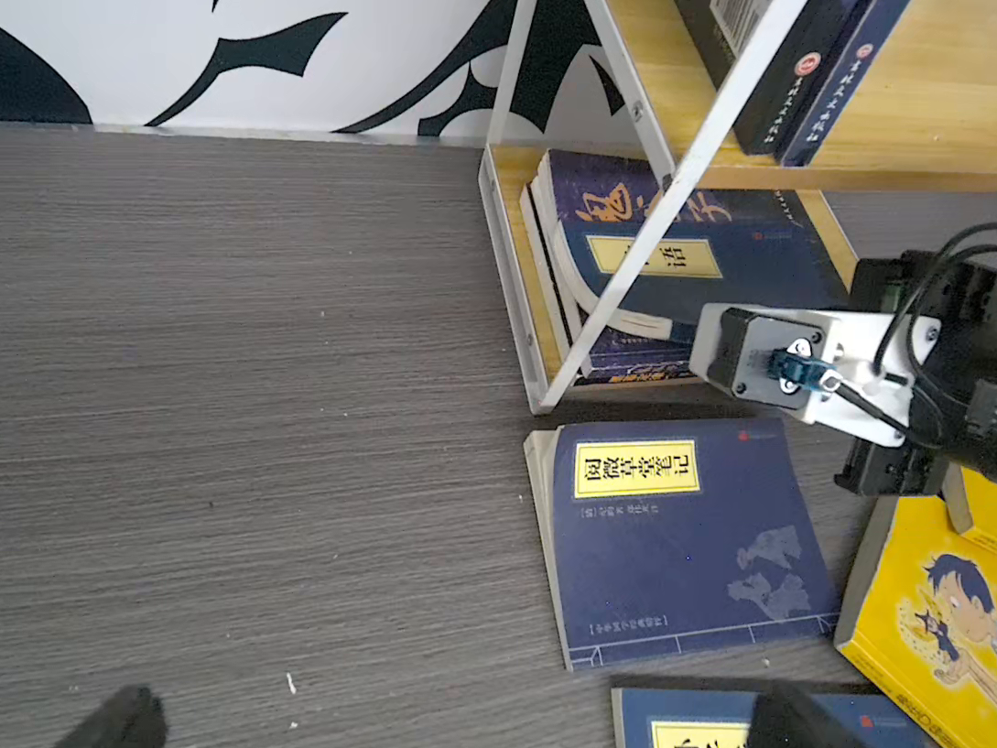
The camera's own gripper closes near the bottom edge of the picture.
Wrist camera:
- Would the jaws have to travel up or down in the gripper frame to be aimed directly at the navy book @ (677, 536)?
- Down
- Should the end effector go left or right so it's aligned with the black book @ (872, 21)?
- Right
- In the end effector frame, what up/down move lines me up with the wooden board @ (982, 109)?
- 6.1cm up
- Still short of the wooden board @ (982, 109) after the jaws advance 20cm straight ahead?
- Yes
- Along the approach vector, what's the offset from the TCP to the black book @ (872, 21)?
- 16.0cm
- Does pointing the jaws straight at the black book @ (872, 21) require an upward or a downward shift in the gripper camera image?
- Up
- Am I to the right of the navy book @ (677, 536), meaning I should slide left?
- No
